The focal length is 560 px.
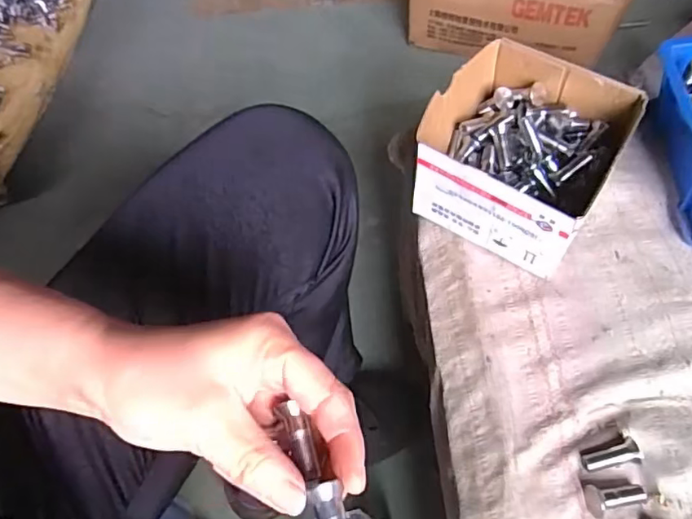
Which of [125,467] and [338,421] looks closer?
[338,421]

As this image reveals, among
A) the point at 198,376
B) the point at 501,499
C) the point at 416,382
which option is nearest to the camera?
the point at 198,376

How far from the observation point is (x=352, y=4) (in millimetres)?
1198

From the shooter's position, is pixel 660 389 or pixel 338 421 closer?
pixel 338 421

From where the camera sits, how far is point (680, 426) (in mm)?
364

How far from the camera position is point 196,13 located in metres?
1.225

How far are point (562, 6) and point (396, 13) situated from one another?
38.0 centimetres

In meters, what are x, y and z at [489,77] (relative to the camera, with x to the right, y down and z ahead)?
(0.124, -0.156, 0.474)

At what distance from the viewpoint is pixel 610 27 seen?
35.98 inches

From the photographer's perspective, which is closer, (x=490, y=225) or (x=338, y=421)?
(x=338, y=421)

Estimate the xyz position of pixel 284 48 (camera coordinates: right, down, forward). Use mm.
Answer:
(-127, -444, 1197)

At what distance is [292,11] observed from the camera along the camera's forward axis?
3.950 ft

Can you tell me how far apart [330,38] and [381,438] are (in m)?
0.860

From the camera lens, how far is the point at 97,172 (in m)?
0.983

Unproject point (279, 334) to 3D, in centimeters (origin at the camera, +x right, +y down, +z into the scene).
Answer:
(-2.8, 3.2, 24.1)

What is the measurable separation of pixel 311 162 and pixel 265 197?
0.043m

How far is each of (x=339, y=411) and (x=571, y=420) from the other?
216 mm

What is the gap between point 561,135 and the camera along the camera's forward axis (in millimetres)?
457

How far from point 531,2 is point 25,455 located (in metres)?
0.928

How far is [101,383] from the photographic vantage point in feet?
0.769

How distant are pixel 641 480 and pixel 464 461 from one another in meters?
0.114

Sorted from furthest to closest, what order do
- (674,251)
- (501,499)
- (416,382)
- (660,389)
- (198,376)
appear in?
(416,382) → (674,251) → (660,389) → (501,499) → (198,376)

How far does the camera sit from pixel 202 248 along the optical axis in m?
0.393
